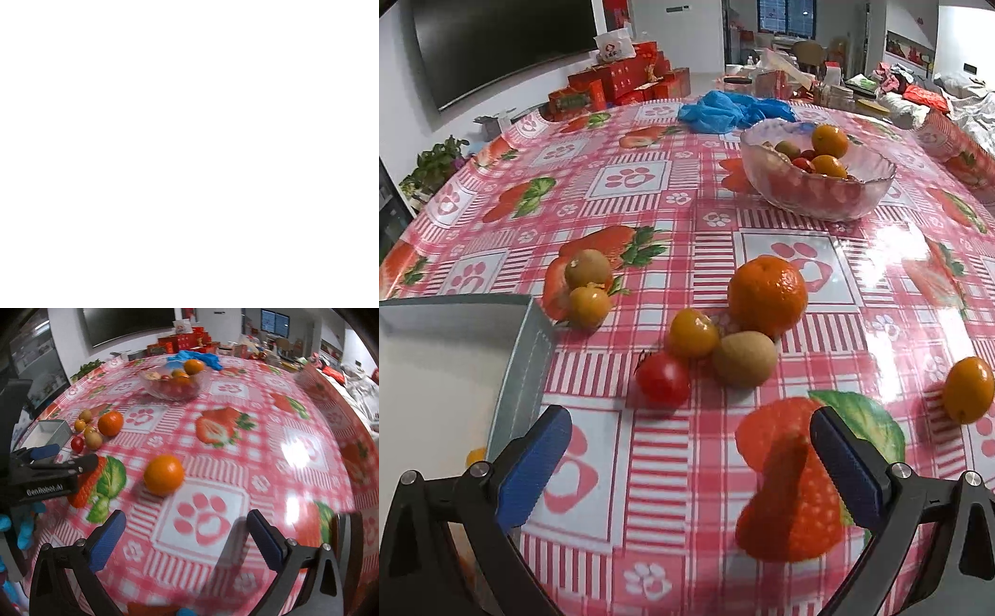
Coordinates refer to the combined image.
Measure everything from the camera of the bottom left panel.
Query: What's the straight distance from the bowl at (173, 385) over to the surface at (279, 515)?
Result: 21.1 cm
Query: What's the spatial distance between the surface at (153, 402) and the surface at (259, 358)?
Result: 100.4 cm
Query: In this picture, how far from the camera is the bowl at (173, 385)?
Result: 18.6 cm
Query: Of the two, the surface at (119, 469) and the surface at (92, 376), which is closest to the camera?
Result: the surface at (119, 469)
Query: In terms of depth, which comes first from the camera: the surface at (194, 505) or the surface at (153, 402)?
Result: the surface at (194, 505)
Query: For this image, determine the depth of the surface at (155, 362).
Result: 42.3 cm
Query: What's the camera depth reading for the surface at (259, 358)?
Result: 70.7 cm
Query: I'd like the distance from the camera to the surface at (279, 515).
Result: 11.2 cm
